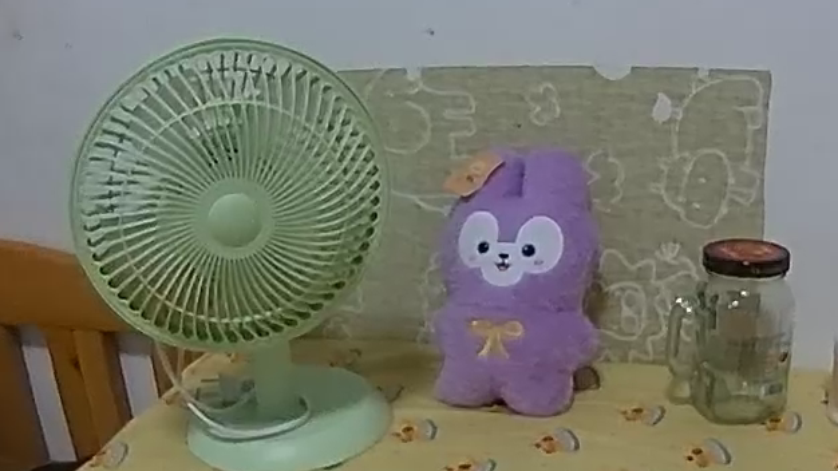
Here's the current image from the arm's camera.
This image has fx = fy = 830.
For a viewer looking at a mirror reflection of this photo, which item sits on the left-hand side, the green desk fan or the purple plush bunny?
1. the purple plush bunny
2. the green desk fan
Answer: 1
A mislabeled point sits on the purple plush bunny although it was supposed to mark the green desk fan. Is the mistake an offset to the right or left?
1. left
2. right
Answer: 2
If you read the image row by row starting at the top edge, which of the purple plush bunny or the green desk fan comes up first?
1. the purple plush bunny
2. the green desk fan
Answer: 2
